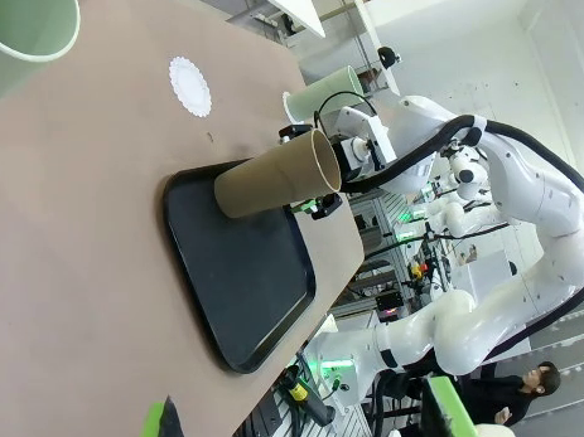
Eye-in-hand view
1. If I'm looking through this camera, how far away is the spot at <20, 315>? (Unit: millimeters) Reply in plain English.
It's 304 mm away.
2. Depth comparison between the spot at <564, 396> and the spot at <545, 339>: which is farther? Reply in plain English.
The spot at <545, 339> lies farther out.
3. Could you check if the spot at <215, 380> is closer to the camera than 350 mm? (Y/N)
N.
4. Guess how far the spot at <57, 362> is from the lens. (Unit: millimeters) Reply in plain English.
Around 321 mm.
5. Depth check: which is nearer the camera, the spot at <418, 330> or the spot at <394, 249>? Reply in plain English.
The spot at <418, 330>, it seems.
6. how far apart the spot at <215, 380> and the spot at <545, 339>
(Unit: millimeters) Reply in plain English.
Straight line: 4256 mm.
